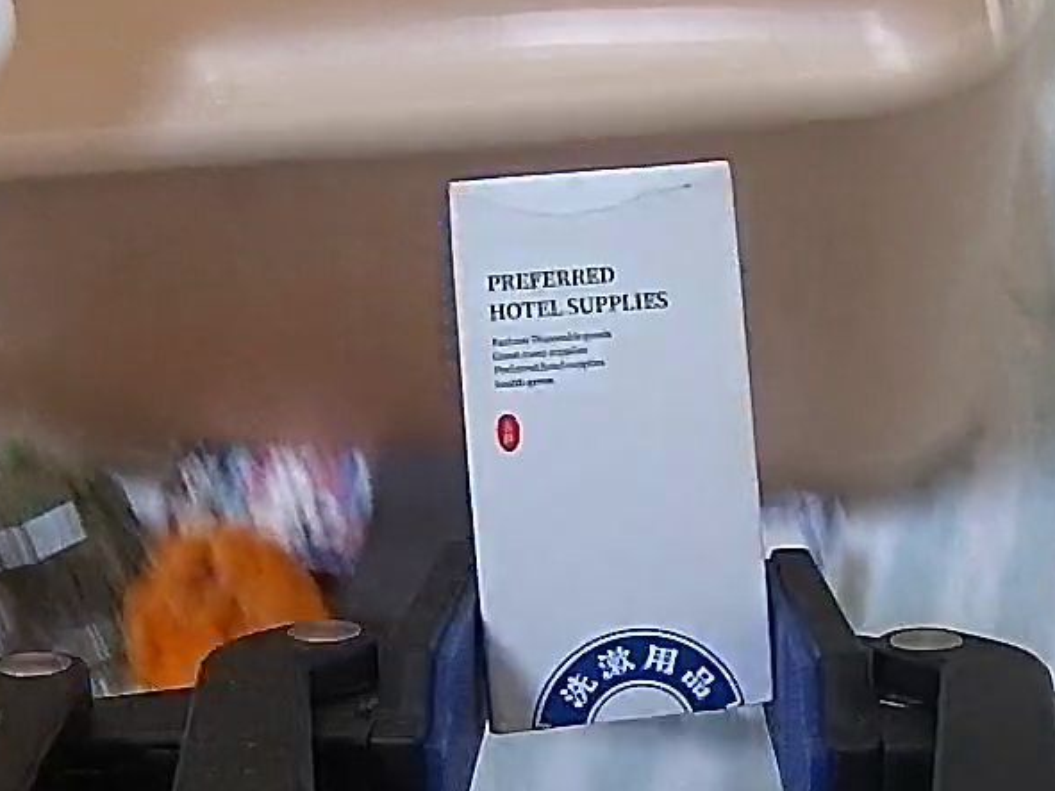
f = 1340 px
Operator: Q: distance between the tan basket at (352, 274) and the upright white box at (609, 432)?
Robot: Best guess: 12.1 centimeters.
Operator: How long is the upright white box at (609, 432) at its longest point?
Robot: Roughly 5.5 centimeters at its longest.
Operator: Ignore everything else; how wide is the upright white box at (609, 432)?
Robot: That'd be about 2.8 centimeters.
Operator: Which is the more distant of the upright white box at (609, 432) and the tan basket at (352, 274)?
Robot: The tan basket is the farther one.
